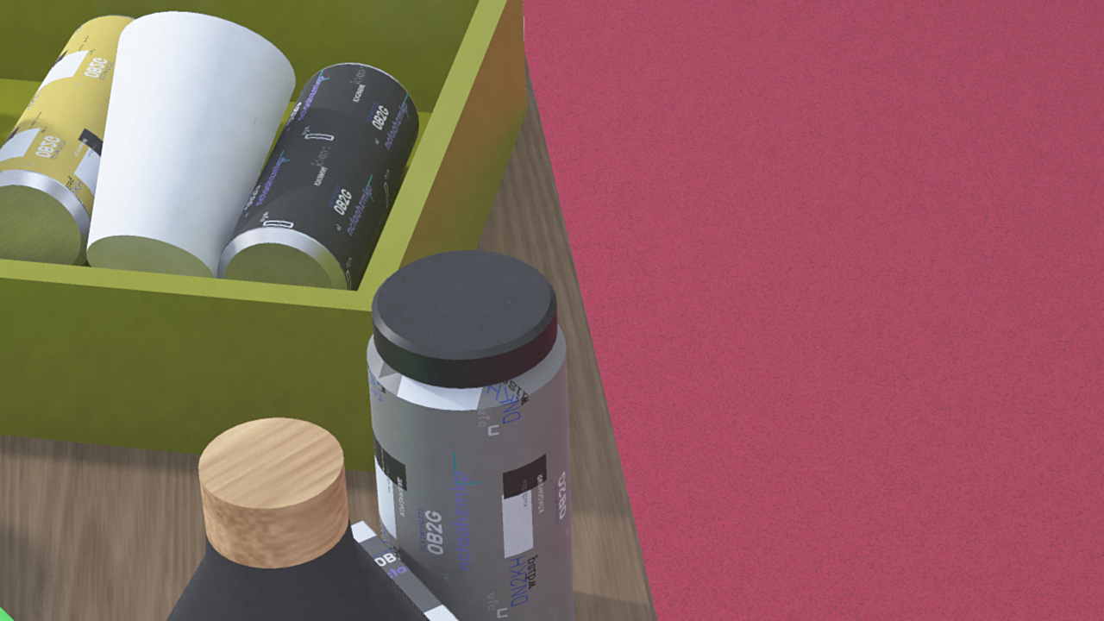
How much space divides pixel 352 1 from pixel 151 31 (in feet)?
0.431

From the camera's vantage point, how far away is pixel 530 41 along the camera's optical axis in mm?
2746

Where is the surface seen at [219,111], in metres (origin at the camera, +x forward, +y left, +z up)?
(1.149, 0.131, 0.079)

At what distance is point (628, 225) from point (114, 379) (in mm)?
1421

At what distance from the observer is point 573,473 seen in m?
1.090

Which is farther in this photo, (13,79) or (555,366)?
(13,79)

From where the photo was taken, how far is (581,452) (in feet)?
3.611

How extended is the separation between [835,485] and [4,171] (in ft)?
3.717

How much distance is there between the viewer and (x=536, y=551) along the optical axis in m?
0.962

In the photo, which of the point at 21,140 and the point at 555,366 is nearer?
the point at 555,366

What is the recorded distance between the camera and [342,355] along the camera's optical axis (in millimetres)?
1064

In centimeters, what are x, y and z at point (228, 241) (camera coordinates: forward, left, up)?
(114.6, 12.8, 2.7)

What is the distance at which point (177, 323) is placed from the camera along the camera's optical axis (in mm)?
1070

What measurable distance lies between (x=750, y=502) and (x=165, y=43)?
1.100 m

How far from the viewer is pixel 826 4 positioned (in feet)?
9.147

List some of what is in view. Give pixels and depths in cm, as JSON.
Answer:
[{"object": "cup", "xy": [184, 141], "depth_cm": 114.0}, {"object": "can", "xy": [325, 182], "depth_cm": 115.8}]

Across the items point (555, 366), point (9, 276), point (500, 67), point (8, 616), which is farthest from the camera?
point (500, 67)

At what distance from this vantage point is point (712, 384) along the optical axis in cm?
230.5
